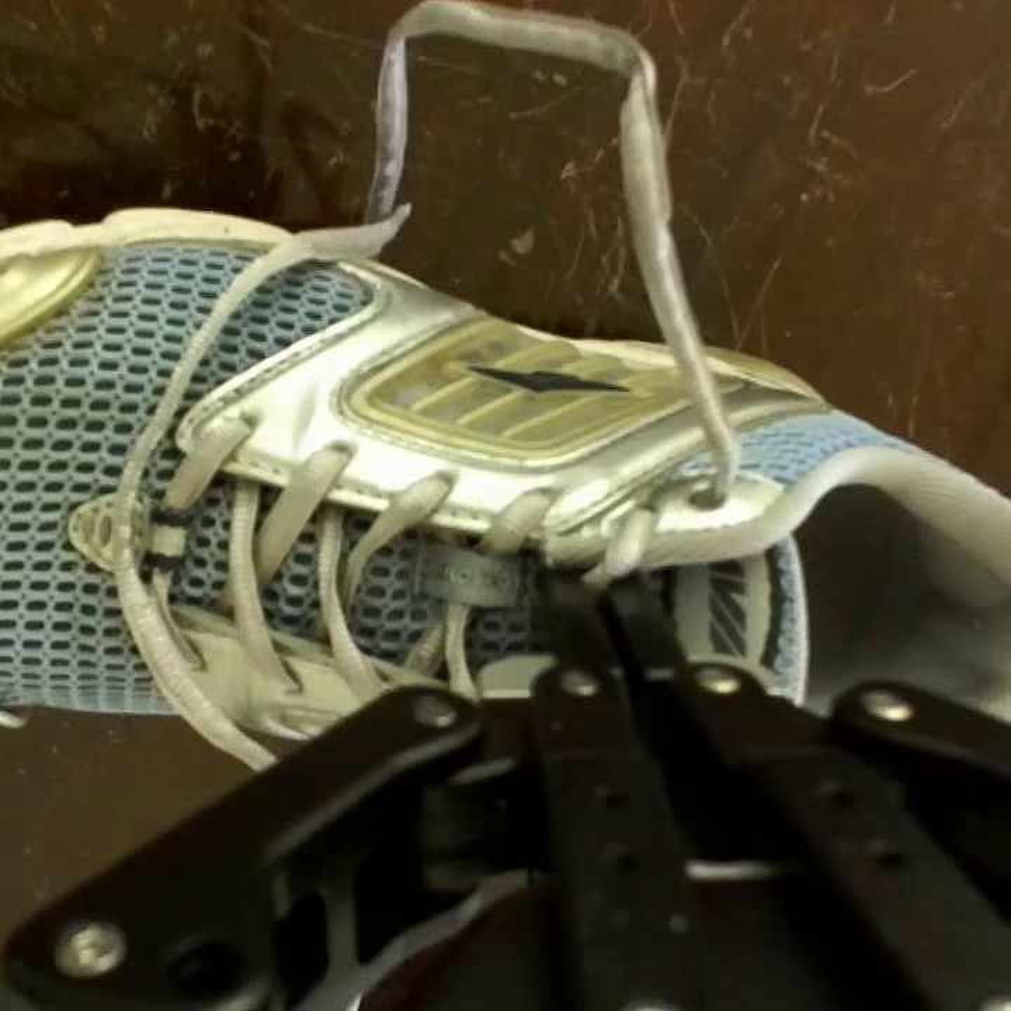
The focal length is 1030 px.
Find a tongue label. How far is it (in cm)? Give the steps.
Pixel: (464, 577)
Endpoints: (417, 568), (526, 585)
Size in pixels = √((526 - 417)² + (585 - 568)²) = 110 px
True size ≈ 1.8 cm
Depth = focal length · true size / size in pixels = 1030 · 1.8 / 110 = 16.9 cm
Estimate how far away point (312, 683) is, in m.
0.180
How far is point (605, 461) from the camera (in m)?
0.176
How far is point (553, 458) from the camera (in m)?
0.176
